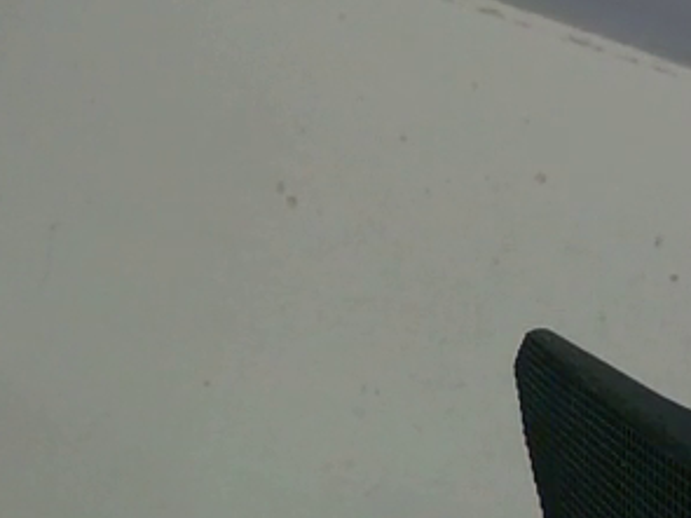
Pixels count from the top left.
Tell which is farther away: the spot at pixel (617, 282) or the spot at pixel (52, 441).
[A] the spot at pixel (52, 441)
[B] the spot at pixel (617, 282)
[B] the spot at pixel (617, 282)

How far does the camera sit from the spot at pixel (493, 57)?
[A] 296 cm
[B] 142 cm
[C] 68 cm
[D] 32 cm
[C] 68 cm

How much distance separates the camera from the spot at pixel (579, 69)?
[A] 70 cm
[B] 37 cm
[A] 70 cm

From the camera, how far is the spot at pixel (24, 289)?
[A] 48 cm
[B] 28 cm
[A] 48 cm

How far into the scene is the spot at pixel (221, 451), counting from the camera?
[A] 15 cm
[B] 9 cm
[C] 27 cm
[D] 47 cm
[D] 47 cm

At what distance from the camera does the spot at pixel (308, 151) appear?
[A] 32 cm
[B] 58 cm
[B] 58 cm

